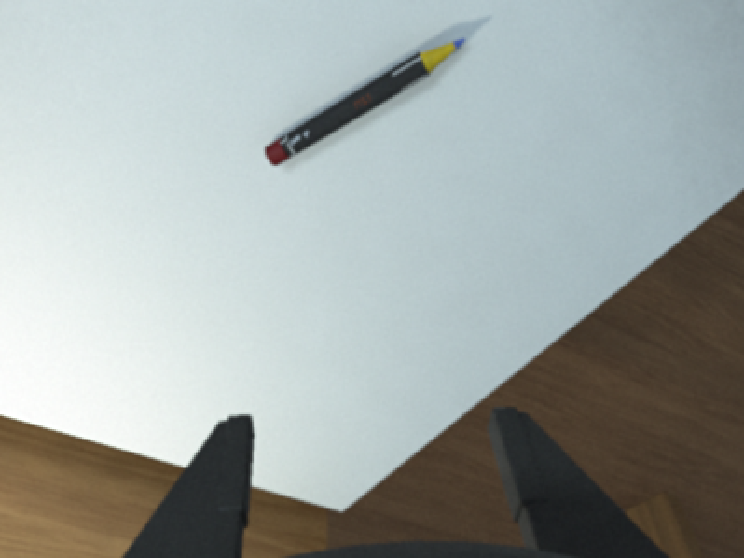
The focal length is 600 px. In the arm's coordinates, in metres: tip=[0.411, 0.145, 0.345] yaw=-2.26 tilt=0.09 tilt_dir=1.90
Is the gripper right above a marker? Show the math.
Marker: at (358, 103)
Where the gripper would land: (353, 2)
Gap right in the image ≈ 0.004 m
Gap up in the image ≈ -0.049 m
Image right, in the arm's axes = (cos(yaw), sin(yaw)) = (cos(-2.26), sin(-2.26)) = (-0.636, -0.772)
Image up, in the arm's axes = (-sin(yaw), cos(yaw)) = (0.772, -0.636)
Move = gap right * image right + gap up * image up = 0.004 * (-0.636, -0.772) + (-0.049) * (0.772, -0.636) = (-0.040, 0.028) m
Target = tip + move = (0.411, 0.145) + (-0.040, 0.028) = (0.371, 0.173) m
Distance to move = sqrt((-0.040)^2 + 0.028^2) = 0.049 m
Lined up (within 0.02 m)? 0.049 >= 0.02, so no
